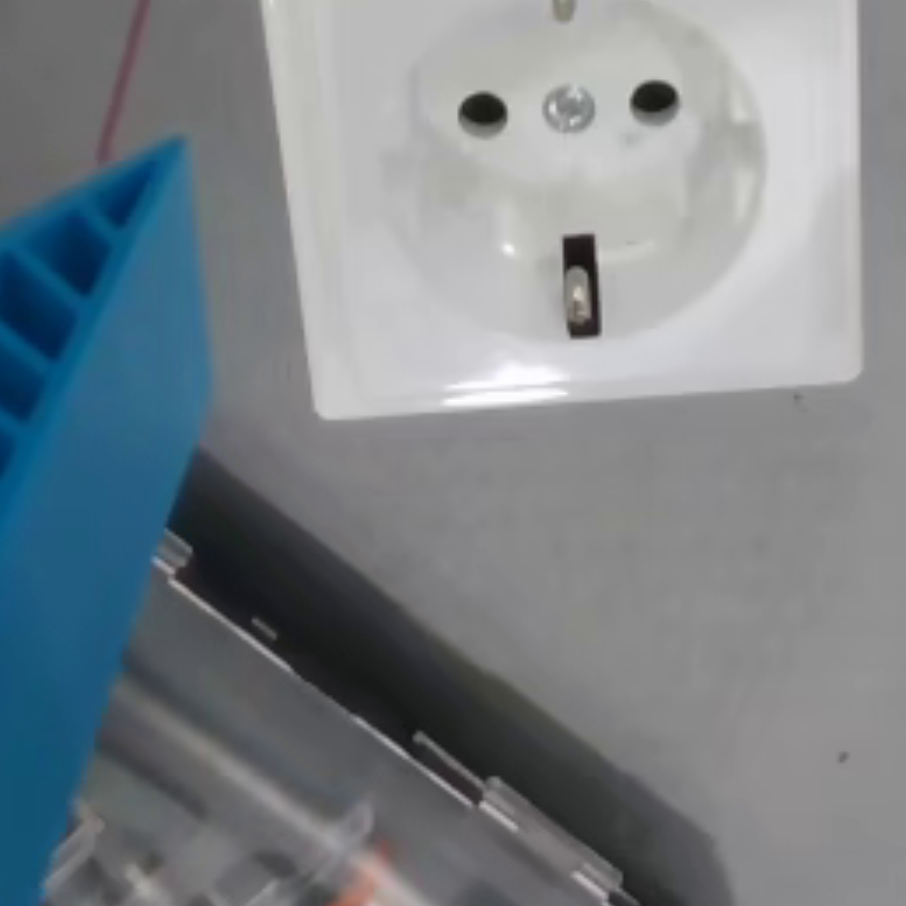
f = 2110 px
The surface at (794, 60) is 4.8 cm above the table.
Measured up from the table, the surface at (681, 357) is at 4.9 cm.
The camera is 25.0 cm above the table.
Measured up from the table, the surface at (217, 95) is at 0.0 cm.
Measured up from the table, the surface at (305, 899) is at 2.0 cm.
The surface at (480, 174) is 3.4 cm above the table.
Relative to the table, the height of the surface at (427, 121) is 4.0 cm.
